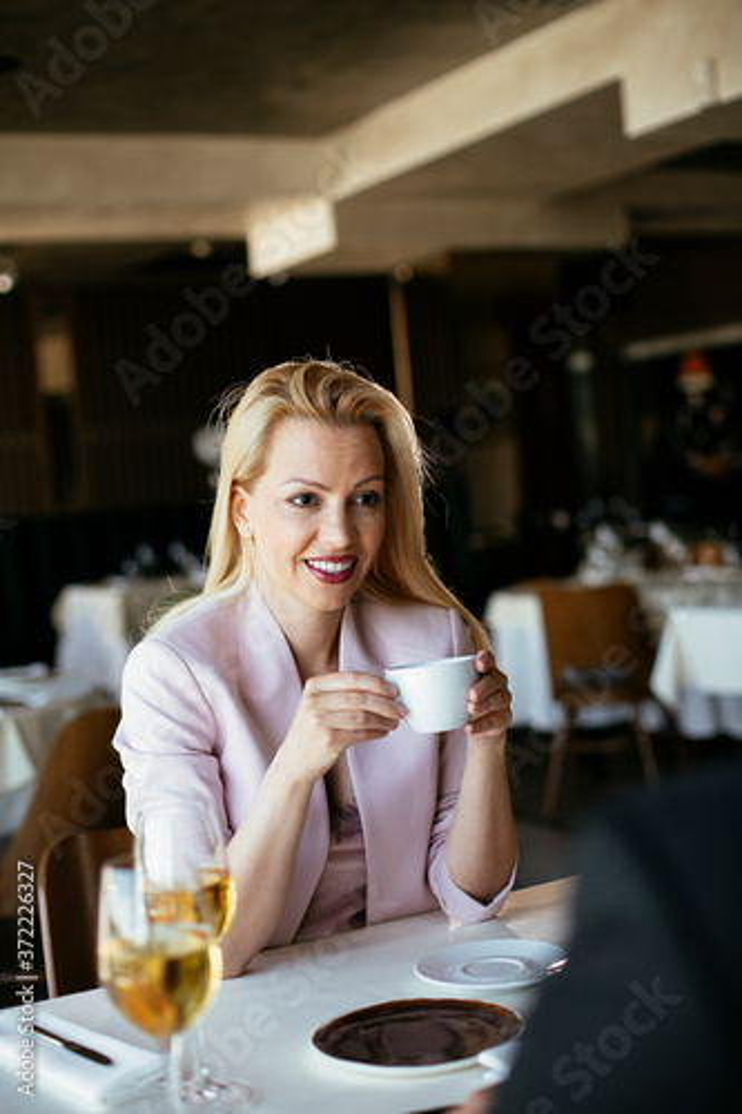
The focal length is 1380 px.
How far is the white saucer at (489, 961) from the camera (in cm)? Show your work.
Edges: (416, 963), (560, 962)
Actual size ≈ 14.1 cm
Size in the image = sqrt((560 - 416)^2 + (963 - 962)^2) = 144 px
Depth = focal length * actual size / size in the image = 1380 * 14.1 / 144 = 135.1 cm
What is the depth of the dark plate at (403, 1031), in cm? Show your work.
Edges: (311, 1043), (520, 1030)
Actual size ≈ 18.1 cm
Size in the image = sqrt((520 - 311)^2 + (1043 - 1030)^2) = 209 px
Depth = focal length * actual size / size in the image = 1380 * 18.1 / 209 = 119.5 cm
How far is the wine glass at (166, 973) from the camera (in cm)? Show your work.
Edges: (181, 881), (180, 1113)
Actual size ≈ 16.7 cm
Size in the image = sqrt((181 - 180)^2 + (1113 - 881)^2) = 232 px
Depth = focal length * actual size / size in the image = 1380 * 16.7 / 232 = 99.3 cm
